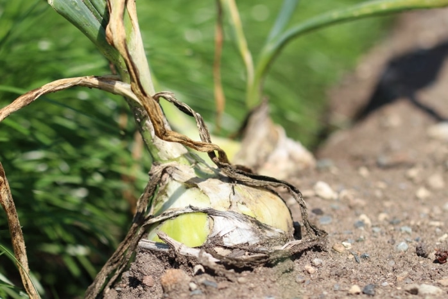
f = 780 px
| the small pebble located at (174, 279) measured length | 0.7 inches. |
